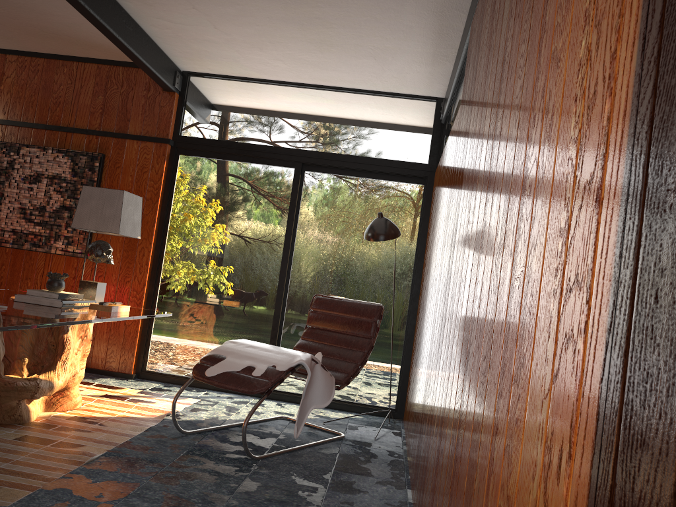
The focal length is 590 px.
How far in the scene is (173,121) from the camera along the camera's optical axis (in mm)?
4858

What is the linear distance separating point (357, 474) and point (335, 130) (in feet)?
9.10

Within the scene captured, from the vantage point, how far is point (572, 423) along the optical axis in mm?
690

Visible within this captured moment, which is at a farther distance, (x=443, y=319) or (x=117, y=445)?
(x=117, y=445)

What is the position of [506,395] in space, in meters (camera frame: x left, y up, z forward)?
(-0.31, -0.26, 1.06)

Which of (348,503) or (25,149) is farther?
(25,149)

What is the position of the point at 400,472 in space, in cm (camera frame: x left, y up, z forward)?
(-34, -119, 319)

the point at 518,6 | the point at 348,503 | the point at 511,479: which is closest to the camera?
the point at 511,479

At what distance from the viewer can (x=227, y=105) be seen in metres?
4.88

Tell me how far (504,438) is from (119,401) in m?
3.35

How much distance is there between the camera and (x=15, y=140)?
16.2 feet

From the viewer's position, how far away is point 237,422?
3.78 meters

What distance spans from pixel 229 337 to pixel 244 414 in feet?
2.79

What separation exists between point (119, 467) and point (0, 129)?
3.56 meters

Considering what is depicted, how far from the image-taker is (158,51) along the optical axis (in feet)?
14.5

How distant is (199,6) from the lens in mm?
3674

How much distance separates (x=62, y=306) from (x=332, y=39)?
2358 mm

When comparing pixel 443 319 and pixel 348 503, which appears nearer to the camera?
pixel 443 319

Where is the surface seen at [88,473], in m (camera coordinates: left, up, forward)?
(1.09, -0.96, 2.55)

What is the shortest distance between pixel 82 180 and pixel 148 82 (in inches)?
38.3

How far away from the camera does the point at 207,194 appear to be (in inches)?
190

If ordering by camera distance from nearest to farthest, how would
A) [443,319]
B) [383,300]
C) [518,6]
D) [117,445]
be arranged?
[518,6] < [443,319] < [117,445] < [383,300]

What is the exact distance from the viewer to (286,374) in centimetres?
319
